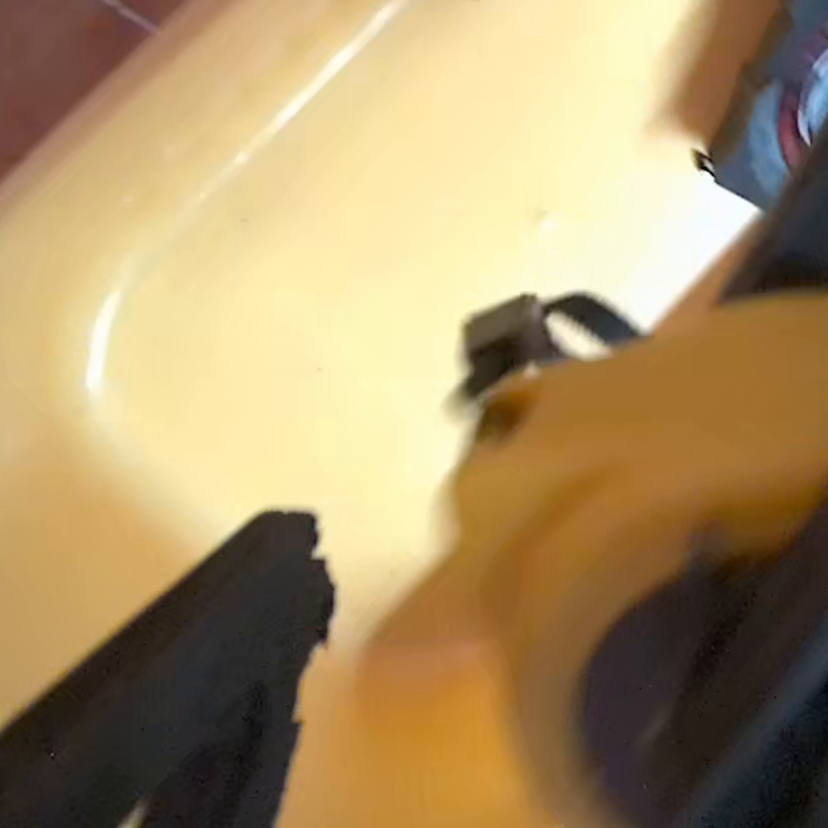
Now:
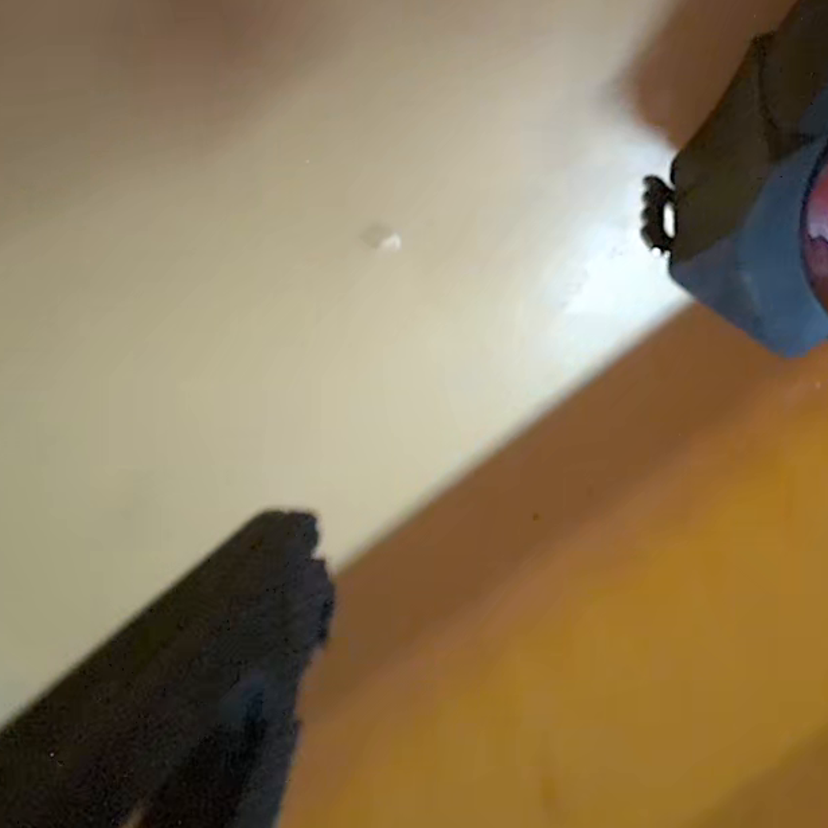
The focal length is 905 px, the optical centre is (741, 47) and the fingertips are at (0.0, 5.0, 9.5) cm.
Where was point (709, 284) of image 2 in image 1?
[735, 177]
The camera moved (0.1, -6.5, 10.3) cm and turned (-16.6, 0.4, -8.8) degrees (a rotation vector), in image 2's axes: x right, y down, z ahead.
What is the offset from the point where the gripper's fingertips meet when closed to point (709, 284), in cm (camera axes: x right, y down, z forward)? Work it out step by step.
In image 1: (735, 177)
Lens distortion: small
Without the rotation = (735, 177) rotated by (16.6, -0.4, 8.8) degrees = (729, -89)
Disparity in y = -89 − 284 = -373 px
Pixels from centre = -89 − 47 = -136 px
Depth = (focal length × move down − pixels from centre × move ahead) / disparity = (905 × (-6.5) − (-136) × 10.3) / (-373) = (-5882.5 − (-1400.8)) / (-373) = -4481.7 / (-373) = 12.0 cm
Right of the camera ≈ -0.4 cm
Down from the camera ≈ 2.9 cm
Offset = (right, down, depth) − fingertips = (-0.4, 2.9, 12.0) − (0.0, 5.0, 9.5) = (-0.4, -2.1, 2.5) cm
Between the fingers? no
